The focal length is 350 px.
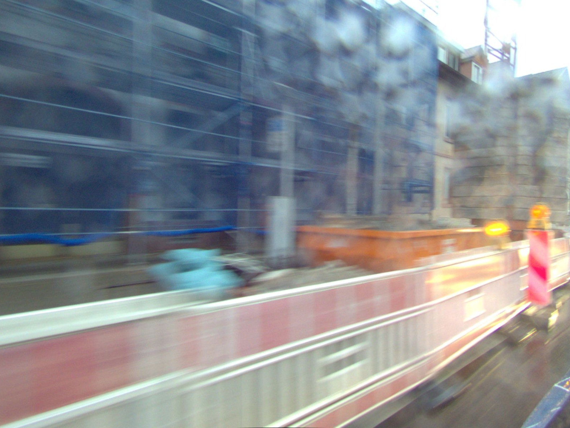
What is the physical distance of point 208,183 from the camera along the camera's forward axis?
813 cm

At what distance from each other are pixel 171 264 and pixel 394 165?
12.5 metres

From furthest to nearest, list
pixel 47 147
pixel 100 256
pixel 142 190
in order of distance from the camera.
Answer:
pixel 142 190, pixel 100 256, pixel 47 147

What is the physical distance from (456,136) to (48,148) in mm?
11177

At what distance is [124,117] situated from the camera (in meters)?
6.91

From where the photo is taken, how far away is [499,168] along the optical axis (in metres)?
10.3

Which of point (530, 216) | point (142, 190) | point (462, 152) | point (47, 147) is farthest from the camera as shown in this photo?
point (462, 152)

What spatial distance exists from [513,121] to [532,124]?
0.47m

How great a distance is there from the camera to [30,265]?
22.5ft

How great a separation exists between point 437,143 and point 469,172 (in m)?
8.58

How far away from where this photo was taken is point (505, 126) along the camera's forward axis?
10.3 m

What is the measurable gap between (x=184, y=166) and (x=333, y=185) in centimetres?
712

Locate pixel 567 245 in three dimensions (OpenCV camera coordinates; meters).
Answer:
(5.79, 0.63, 7.32)

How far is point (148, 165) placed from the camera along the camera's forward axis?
885 centimetres

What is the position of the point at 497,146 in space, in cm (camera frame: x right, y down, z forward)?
(619, -191, 1033)

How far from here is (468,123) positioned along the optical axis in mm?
10926

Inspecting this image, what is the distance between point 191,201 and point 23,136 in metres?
3.21

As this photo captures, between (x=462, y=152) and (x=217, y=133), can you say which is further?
(x=462, y=152)

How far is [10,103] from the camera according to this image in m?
7.07

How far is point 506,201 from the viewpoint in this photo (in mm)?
10256

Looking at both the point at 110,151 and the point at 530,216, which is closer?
the point at 110,151

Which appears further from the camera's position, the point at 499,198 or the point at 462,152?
the point at 462,152

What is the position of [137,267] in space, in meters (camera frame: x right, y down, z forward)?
(-3.00, 1.05, 7.15)
